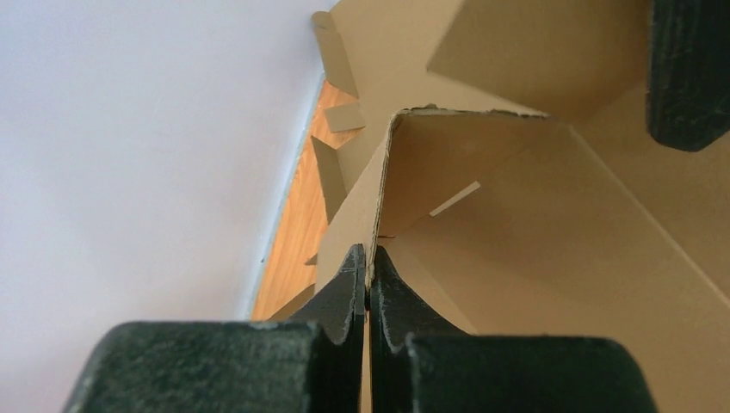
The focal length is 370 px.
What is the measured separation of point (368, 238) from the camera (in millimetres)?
131

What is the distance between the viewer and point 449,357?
3.2 cm

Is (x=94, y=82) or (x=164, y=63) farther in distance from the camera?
(x=164, y=63)

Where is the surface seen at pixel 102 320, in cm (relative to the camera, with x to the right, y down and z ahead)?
(-36.6, 15.0, 50.1)

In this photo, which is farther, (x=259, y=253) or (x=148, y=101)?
(x=259, y=253)

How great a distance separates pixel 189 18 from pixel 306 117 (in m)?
0.241

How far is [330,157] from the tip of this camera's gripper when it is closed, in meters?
0.453

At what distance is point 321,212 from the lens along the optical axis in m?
0.600

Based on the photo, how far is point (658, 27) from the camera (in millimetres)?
73

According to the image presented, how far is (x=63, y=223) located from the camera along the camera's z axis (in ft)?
1.495

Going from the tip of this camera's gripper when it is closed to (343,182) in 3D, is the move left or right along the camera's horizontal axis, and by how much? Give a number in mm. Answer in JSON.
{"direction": "left", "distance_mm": 43}

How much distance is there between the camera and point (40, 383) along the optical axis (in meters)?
0.459

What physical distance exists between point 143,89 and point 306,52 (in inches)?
11.87

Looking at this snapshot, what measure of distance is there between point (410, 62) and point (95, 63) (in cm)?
42.2

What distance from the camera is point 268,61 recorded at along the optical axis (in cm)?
63.8

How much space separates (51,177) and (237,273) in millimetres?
293

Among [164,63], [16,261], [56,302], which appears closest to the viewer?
[16,261]

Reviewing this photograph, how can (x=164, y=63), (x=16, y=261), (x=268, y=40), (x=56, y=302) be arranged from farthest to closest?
(x=268, y=40) > (x=164, y=63) > (x=56, y=302) > (x=16, y=261)

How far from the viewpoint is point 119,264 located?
1.660 ft

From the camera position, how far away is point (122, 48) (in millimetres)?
479

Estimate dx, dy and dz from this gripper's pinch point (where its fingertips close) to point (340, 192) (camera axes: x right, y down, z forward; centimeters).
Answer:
(-4.5, -4.4, 40.4)

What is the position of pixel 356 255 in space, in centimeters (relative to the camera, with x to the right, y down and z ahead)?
(-0.5, 1.6, 13.1)

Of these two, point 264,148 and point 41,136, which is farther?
point 264,148

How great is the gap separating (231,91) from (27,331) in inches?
16.34

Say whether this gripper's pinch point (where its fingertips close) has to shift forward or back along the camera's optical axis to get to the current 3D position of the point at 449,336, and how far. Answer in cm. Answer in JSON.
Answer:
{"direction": "back", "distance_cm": 11.5}

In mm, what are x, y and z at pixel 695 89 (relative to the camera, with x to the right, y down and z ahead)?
(68, -25, 77)

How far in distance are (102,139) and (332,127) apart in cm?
31.1
